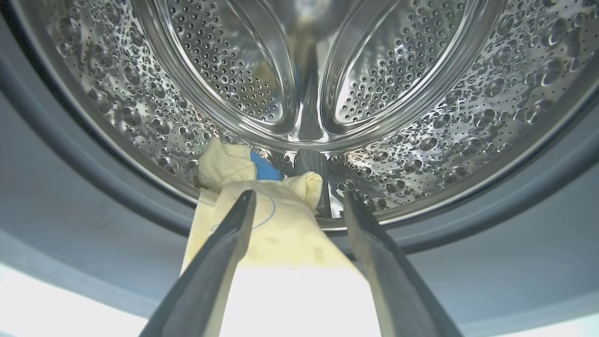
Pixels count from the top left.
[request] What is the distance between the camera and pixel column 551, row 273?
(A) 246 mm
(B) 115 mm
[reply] B
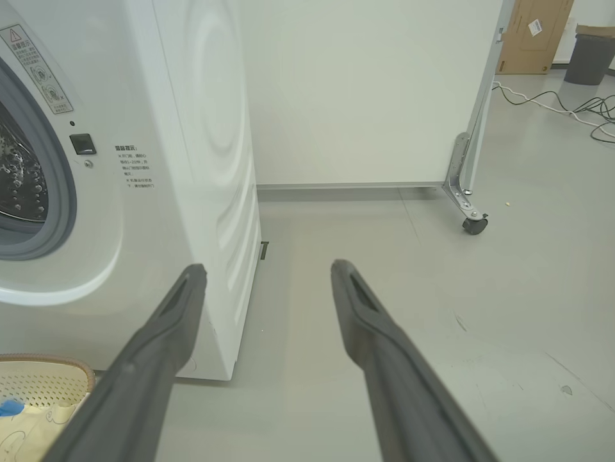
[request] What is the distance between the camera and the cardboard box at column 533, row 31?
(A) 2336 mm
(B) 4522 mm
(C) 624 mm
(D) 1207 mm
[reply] A
